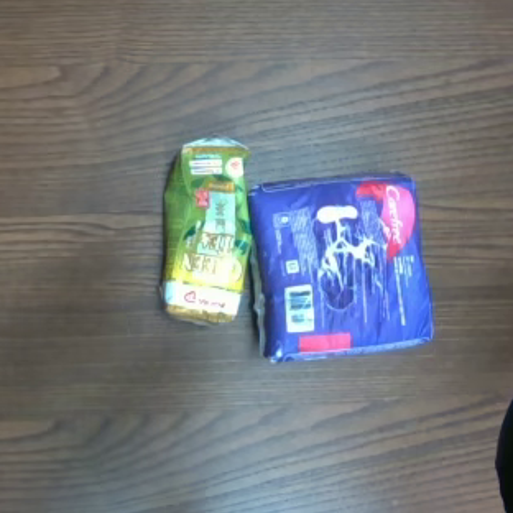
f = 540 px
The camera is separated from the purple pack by 37.7 cm.
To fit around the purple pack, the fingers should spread 12.1 cm.
